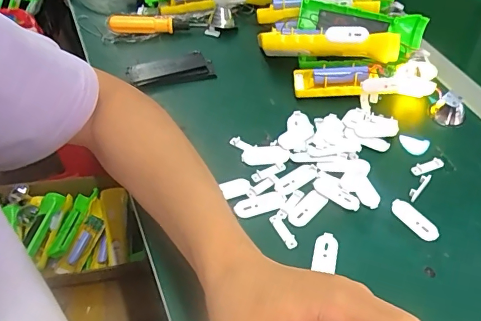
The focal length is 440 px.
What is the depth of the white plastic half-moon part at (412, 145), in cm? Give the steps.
Endpoints: (398, 138), (429, 144)
Actual span ≈ 3.5 cm
Span in pixels = √((429 − 398)² + (144 − 138)²) = 32 px
Distance from the camera = focal length × actual span / span in pixels = 440 × 3.5 / 32 = 48.1 cm
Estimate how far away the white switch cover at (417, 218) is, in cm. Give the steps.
Endpoints: (393, 201), (436, 239)
Actual span ≈ 5.5 cm
Span in pixels = √((436 − 393)² + (239 − 201)²) = 57 px
Distance from the camera = focal length × actual span / span in pixels = 440 × 5.5 / 57 = 42.5 cm
